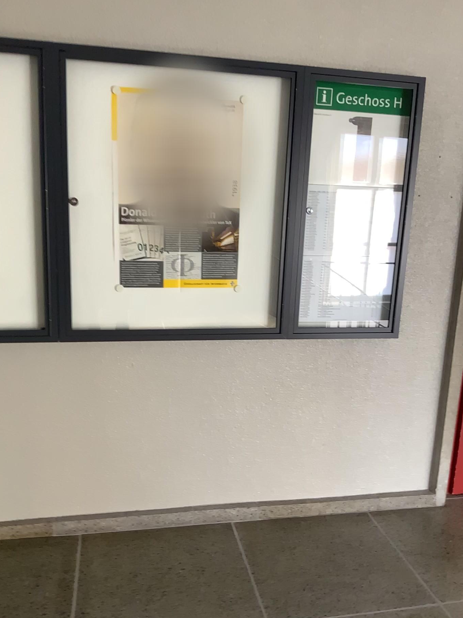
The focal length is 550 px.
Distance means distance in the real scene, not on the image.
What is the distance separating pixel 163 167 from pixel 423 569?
6.44 ft

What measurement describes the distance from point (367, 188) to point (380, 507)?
1.54 meters

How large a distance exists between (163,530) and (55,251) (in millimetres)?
1309

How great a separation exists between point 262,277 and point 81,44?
1146mm

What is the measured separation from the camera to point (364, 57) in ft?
7.50

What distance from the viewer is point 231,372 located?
2.45 metres

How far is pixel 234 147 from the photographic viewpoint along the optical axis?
7.37ft

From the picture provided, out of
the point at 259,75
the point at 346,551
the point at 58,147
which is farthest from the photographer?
the point at 346,551

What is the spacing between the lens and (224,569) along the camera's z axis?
7.22 feet

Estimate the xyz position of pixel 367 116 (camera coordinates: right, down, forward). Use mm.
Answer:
(578, -819, 2332)

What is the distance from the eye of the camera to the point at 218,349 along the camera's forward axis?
241cm

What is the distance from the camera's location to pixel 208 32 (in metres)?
2.14

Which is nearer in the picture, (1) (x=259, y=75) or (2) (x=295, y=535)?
(1) (x=259, y=75)

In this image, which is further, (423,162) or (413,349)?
(413,349)

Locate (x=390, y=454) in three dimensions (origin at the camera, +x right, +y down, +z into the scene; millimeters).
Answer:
(786, 718, 2694)

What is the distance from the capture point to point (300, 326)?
2.44 metres

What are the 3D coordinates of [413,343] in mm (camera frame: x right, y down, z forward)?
(869, 168, 2605)

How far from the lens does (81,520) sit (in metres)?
2.41

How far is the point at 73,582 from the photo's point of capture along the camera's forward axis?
6.87ft

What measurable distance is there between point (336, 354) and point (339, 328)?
5.1 inches

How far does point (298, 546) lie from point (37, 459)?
3.90 ft

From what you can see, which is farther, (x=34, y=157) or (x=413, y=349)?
(x=413, y=349)

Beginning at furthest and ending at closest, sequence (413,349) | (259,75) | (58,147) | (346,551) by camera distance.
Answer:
1. (413,349)
2. (346,551)
3. (259,75)
4. (58,147)
